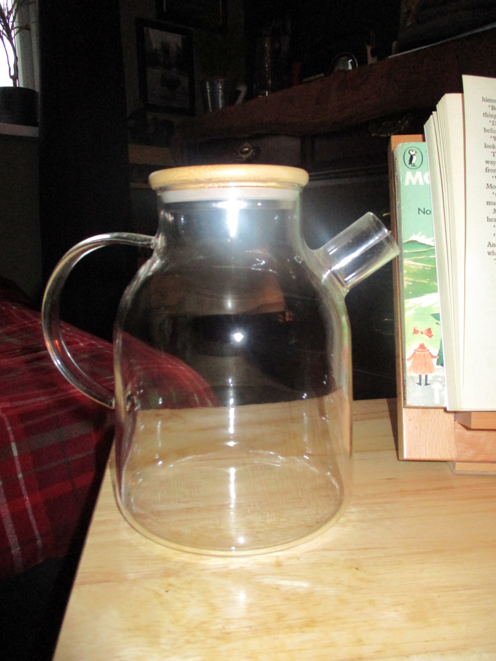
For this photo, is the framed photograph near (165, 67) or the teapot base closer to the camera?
the teapot base

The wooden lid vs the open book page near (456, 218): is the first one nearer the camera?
yes

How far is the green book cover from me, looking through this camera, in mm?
466 mm

